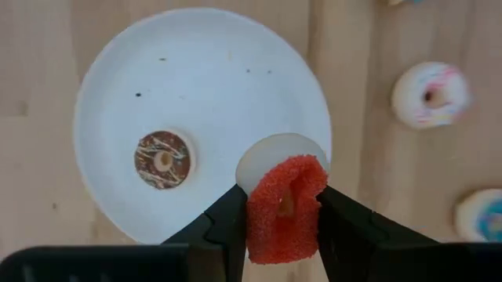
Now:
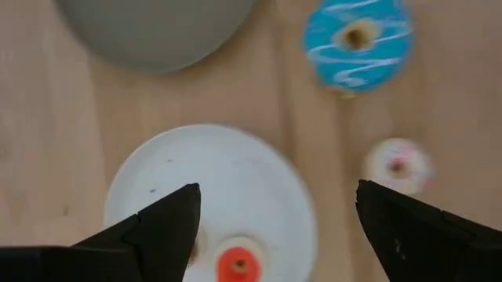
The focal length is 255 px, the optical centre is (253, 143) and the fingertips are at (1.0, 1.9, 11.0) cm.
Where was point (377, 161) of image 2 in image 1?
[412, 85]
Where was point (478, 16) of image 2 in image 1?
out of view
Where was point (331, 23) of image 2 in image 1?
out of view
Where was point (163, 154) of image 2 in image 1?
[152, 49]
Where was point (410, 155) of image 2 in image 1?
[449, 80]
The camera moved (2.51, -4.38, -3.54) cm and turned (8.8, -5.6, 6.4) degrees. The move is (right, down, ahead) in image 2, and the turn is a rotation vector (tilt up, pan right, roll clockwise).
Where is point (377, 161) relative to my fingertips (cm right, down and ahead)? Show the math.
Match in image 1: (412, 85)
Lens distortion: small
Corrected for the turn = (412, 85) rotated by (-8.8, 5.6, -6.4) degrees = (438, 103)
Parallax in x = 438 − 377 = 61 px
Pixels from centre = 438 − 253 = 185 px
Depth = (focal length × move right − pixels from centre × move ahead) ÷ parallax = (255 × 2.51 − 185 × (-3.54)) ÷ 61 = (640.05 − (-654.9)) ÷ 61 = 1294.95 ÷ 61 = 21.2 cm
Right of the camera = (x − centre x) × depth ÷ focal length = (377 − 253) × 21.2 ÷ 255 = 10.3 cm
Down from the camera = (y − centre y) × depth ÷ focal length = (161 − 143) × 21.2 ÷ 255 = 1.5 cm
From the fingertips = (right, down, depth) − fingertips = (10.3, 1.5, 21.2) − (1.0, 1.9, 11.0) = (9.3, -0.4, 10.2) cm
Would closing now pinch that exact spot? no
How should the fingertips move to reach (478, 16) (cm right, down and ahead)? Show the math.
Match in image 1: out of view, so can't triangulate
Depth by eye ≈ 20.9 cm
Right of the camera ≈ 18.7 cm
Down from the camera ≈ -10.5 cm
From the fingertips = (right, down, depth) − fingertips = (18.7, -10.5, 20.9) − (1.0, 1.9, 11.0) = (17.7, -12.4, 9.9) cm
Would closing now pinch that exact spot? no
